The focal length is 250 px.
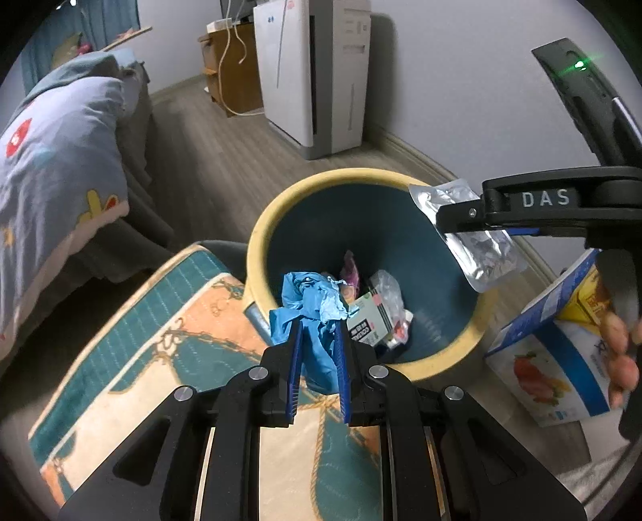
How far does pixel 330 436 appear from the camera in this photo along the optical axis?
6.55 inches

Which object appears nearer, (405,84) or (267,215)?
(267,215)

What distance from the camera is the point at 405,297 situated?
16.50 inches

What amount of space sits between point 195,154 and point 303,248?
82.6 centimetres

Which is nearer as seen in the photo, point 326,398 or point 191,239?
point 326,398

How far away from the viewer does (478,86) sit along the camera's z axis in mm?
390

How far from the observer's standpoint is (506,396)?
354mm

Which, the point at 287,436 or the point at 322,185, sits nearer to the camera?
the point at 287,436

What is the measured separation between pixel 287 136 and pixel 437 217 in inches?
32.75

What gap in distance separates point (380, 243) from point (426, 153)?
48.1cm

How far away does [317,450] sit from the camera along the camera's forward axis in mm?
160

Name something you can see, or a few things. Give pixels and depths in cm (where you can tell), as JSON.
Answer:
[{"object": "blue quilt", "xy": [52, 160]}, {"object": "yellow-rimmed bin", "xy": [277, 213], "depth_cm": 26.5}, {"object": "small carton", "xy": [367, 323], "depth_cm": 34.0}, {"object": "white appliance", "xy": [321, 72], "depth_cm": 53.7}, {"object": "crumpled blue glove", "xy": [309, 305], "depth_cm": 12.5}]

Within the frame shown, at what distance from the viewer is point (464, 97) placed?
446 millimetres

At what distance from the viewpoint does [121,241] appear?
1.118 ft

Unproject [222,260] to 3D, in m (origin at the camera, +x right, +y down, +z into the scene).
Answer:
(-0.140, -0.006, 0.333)

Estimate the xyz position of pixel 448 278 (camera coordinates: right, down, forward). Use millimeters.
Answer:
(171, 19, 302)

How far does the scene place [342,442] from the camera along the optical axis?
0.534 ft

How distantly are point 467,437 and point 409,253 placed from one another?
348 millimetres
